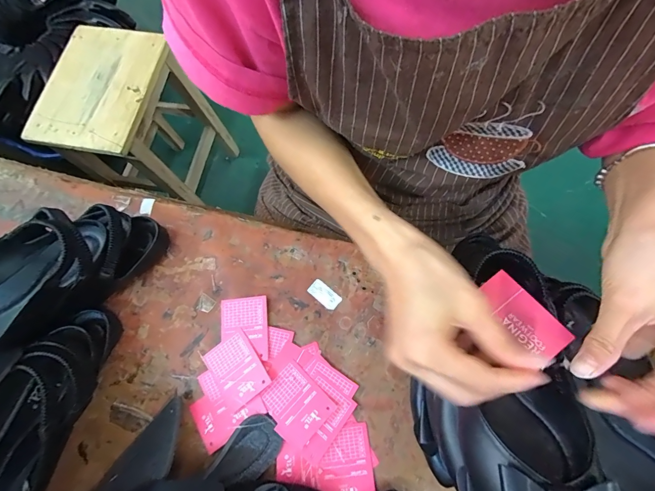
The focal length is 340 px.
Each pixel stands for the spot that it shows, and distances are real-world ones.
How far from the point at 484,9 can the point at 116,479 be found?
0.501m

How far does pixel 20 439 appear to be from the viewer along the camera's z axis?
331 mm

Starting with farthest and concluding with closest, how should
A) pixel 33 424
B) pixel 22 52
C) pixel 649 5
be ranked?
pixel 22 52, pixel 33 424, pixel 649 5

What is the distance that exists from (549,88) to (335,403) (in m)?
0.341

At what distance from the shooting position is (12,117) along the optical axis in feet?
3.402

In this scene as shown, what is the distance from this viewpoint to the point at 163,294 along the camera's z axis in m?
0.420

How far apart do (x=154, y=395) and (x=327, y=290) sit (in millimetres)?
230

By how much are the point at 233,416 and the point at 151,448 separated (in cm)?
8.3

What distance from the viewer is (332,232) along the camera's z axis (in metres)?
0.495

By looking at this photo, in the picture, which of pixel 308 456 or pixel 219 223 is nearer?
pixel 308 456

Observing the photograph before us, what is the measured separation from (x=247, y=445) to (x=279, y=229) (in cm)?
24.5

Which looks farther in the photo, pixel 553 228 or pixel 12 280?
pixel 553 228

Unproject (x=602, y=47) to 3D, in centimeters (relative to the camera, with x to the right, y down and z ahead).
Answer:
(16.5, -11.9, 19.8)

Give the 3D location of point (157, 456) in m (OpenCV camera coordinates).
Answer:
(-0.168, 0.208, 0.336)

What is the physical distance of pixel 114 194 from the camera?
1.530 feet

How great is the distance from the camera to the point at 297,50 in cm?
21.2

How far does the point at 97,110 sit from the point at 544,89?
87.7cm

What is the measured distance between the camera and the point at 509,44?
0.179m

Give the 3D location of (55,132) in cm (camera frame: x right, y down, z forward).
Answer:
(-60.4, -25.2, 75.7)

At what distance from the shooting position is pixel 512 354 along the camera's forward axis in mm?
212

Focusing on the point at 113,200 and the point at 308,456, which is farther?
the point at 113,200

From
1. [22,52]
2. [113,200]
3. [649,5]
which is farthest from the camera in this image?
[22,52]

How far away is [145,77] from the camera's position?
0.774 metres
